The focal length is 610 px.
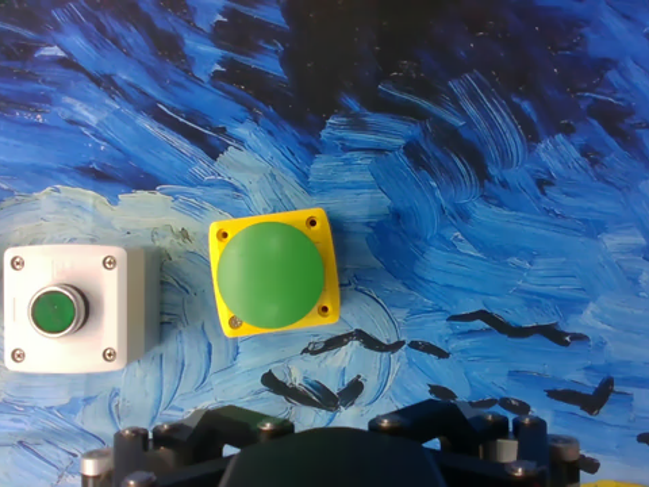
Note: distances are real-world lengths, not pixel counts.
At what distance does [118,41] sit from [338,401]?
0.291 metres

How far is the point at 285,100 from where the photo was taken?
0.424 metres

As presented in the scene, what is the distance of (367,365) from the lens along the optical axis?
425 millimetres

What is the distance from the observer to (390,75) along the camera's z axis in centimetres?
42.4

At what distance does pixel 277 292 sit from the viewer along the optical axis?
340 mm

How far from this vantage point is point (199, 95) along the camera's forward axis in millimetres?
425

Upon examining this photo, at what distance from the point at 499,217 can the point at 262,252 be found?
179 millimetres

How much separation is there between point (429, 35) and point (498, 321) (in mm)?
205

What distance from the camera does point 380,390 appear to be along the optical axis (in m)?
0.425

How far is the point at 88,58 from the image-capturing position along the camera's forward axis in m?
0.425

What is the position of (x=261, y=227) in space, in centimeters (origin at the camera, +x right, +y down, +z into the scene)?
(-3.5, -0.9, 34.2)

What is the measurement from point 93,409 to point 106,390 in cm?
1.5

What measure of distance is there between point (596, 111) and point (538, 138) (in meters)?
0.045

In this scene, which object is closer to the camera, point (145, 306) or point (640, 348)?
point (145, 306)

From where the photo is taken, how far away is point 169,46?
42.5 centimetres

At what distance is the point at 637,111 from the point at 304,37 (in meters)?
0.238

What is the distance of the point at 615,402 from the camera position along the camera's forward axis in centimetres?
42.4

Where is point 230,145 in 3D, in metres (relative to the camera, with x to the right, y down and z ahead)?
(-0.065, -0.068, 0.425)

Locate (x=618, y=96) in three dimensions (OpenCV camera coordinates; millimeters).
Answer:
(206, -103, 422)

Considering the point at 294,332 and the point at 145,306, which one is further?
the point at 294,332

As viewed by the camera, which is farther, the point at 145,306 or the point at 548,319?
the point at 548,319
